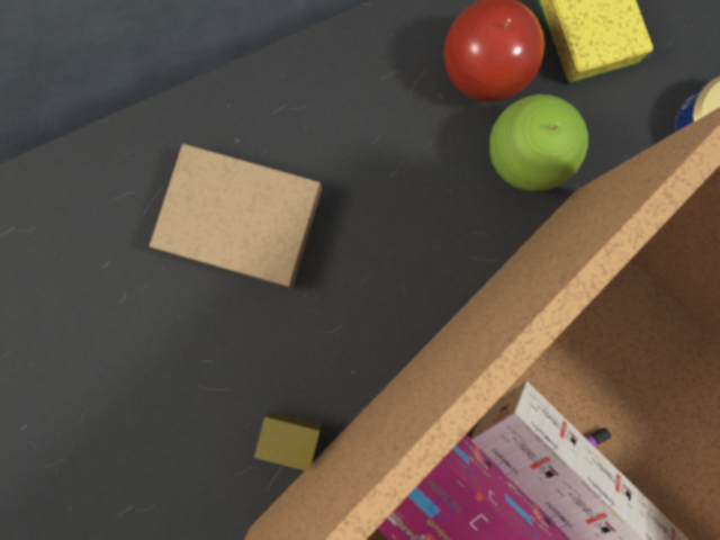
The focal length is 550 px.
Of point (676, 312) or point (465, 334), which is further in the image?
point (676, 312)

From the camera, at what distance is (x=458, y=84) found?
18.08 inches

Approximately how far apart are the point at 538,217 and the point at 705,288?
13.9cm

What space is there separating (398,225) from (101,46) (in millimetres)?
410

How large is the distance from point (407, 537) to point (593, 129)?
0.37 metres

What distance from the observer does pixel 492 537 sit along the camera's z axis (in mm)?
368

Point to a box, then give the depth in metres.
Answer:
(236,215), 0.455 metres

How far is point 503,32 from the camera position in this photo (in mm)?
422

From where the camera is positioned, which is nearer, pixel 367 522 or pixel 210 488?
pixel 367 522

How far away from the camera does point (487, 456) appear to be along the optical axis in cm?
42.7

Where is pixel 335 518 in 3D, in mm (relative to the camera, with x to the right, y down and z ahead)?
(-11, 117, 260)

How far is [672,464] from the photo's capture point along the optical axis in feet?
1.52

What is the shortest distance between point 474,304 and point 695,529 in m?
0.27

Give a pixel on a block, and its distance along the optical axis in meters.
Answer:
[288, 440], 0.432 meters

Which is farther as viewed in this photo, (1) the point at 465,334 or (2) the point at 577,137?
(2) the point at 577,137

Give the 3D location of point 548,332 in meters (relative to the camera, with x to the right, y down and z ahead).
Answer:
(0.087, 0.029, 0.256)

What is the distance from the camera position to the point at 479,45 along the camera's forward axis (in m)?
0.43

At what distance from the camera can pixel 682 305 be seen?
18.51 inches

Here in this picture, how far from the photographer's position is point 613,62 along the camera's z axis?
0.47m
